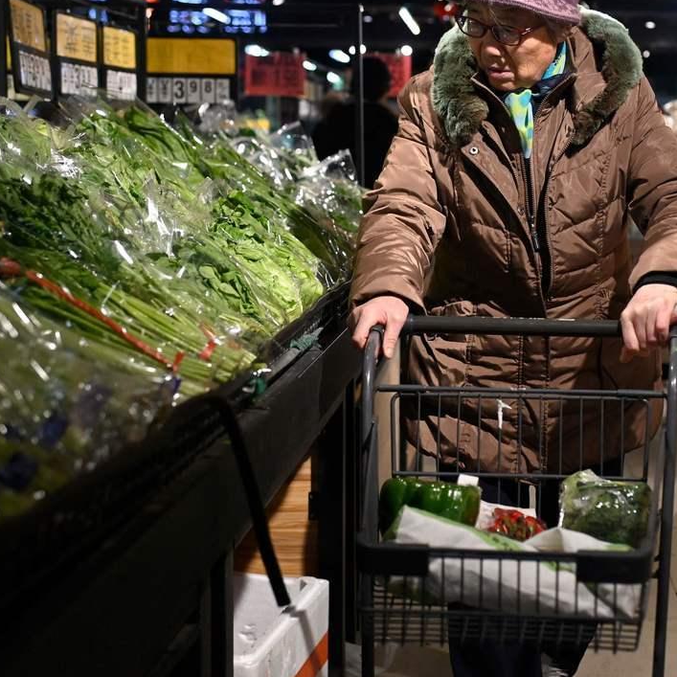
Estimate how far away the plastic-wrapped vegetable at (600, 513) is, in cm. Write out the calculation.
Opposite edges: (559, 498), (649, 517)
True span ≈ 14.3 cm
Span in the image = √((649 - 559)² + (517 - 498)²) = 92 px
Focal length ≈ 1170 px
Depth = focal length × true span / span in the image = 1170 × 14.3 / 92 = 181.9 cm
